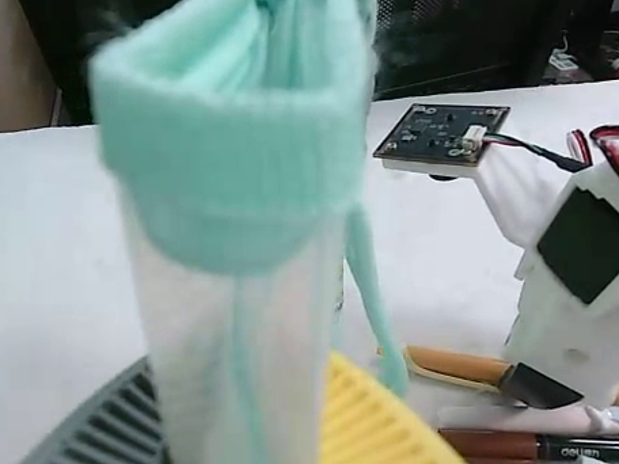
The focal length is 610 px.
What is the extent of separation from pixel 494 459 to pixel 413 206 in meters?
0.17

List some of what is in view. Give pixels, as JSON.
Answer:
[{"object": "green pouch", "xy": [239, 147]}]

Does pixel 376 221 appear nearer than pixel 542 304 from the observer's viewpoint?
No

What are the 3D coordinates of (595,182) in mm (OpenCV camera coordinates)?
(94, -16, 210)

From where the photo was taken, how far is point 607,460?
266 millimetres

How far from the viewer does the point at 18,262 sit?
0.35 m

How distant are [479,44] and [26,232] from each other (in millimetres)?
518

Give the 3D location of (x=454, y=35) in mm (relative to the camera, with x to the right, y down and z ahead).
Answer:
(154, -209, 663)

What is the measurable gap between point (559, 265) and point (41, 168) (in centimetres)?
34.7

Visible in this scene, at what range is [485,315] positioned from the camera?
1.059 ft

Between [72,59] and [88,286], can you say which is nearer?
[88,286]

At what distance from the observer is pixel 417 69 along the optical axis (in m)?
0.68

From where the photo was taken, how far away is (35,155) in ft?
1.43

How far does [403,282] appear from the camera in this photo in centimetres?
34.0

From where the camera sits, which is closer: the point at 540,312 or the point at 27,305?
the point at 540,312

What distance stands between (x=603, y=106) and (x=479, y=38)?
0.23 metres

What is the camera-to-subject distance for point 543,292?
0.23 metres

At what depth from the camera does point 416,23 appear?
0.65m
